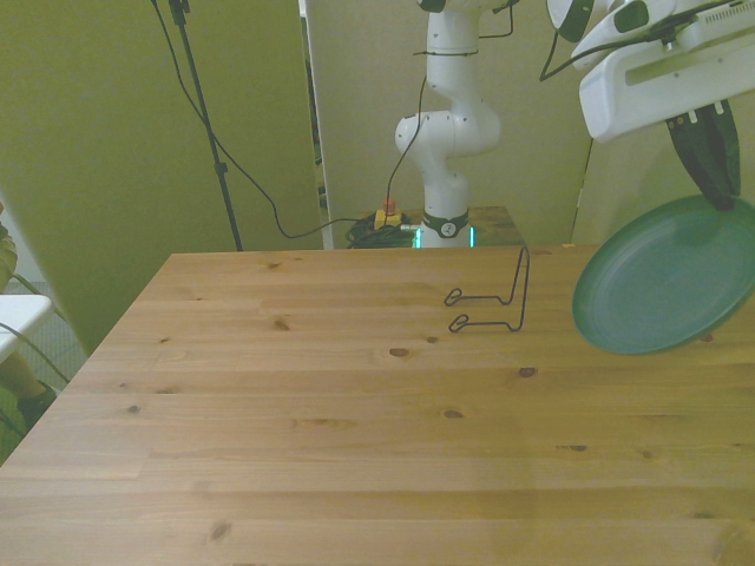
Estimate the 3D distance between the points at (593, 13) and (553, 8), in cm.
6.0
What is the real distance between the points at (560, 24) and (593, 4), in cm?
5.0
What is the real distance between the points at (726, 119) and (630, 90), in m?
0.10
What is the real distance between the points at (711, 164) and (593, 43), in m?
0.16
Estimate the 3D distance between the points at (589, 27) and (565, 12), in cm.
3.3
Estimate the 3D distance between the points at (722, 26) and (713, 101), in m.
0.07
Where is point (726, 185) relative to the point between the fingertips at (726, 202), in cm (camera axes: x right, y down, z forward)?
-0.9, -1.4, -1.1
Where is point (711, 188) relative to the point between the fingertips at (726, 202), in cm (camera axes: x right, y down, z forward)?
-1.7, -1.3, -0.4
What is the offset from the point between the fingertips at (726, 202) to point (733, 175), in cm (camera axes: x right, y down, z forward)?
-0.2, -2.4, -1.1
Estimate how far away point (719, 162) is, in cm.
43.4
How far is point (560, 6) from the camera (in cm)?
51.8
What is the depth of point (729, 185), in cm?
43.8
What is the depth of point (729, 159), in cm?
43.4
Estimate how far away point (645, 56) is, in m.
0.42
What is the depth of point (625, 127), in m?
0.44
